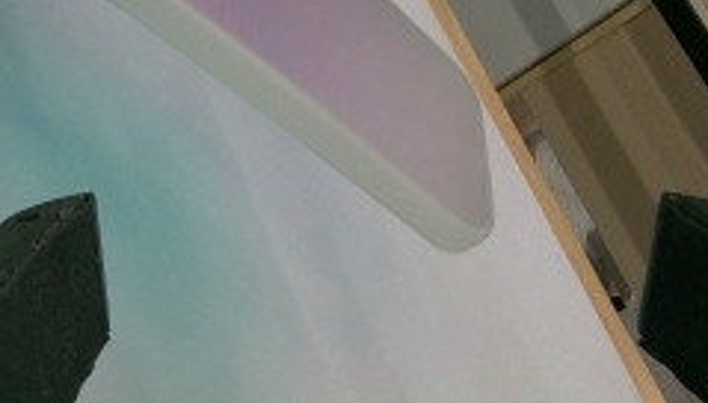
depth from camera for the surface at (516, 401)
Tell me briefly.
=> Looks like 0.300 meters.
If I'm looking through this camera, how far away is the surface at (131, 208)? Answer in a sentence.
=> I'd say 0.192 meters.
Distance of the surface at (105, 7) from the lens? Tell me briefly.
=> Looks like 0.222 meters.
What's the z-distance of the surface at (69, 25) from the camera? Tell me briefly.
=> Looks like 0.207 meters.
